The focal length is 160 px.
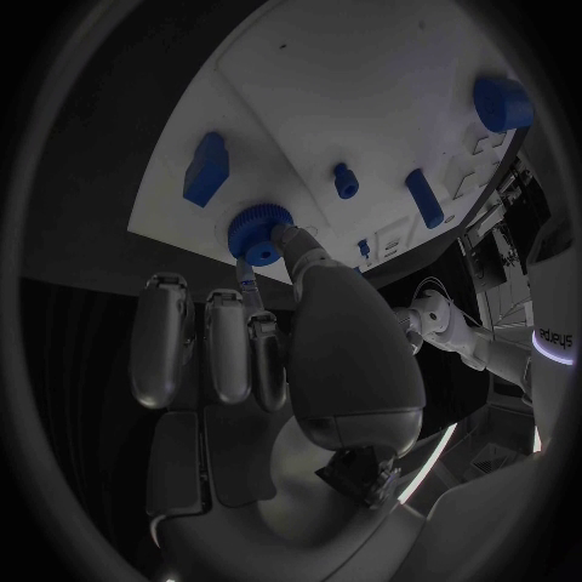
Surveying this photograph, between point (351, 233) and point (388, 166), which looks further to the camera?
point (351, 233)

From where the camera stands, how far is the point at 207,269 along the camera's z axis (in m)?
0.182

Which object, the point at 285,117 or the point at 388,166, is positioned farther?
the point at 388,166

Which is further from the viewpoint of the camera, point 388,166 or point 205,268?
point 205,268

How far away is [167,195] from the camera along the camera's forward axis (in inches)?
3.26

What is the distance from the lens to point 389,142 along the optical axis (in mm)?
72

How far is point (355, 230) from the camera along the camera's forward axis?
18.6 centimetres

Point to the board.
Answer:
[353,85]

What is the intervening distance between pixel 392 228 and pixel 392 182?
106mm

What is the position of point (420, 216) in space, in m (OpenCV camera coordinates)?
(0.184, -0.081, 0.172)

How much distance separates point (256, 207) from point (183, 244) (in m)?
0.073

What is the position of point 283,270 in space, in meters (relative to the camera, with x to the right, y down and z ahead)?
(-0.006, -0.022, 0.235)

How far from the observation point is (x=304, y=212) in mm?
138

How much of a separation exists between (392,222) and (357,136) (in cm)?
15.5

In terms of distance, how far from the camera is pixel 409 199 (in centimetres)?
14.3

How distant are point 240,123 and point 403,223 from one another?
21.7 cm

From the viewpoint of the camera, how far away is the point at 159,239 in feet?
0.363

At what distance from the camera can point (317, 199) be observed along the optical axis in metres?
0.108
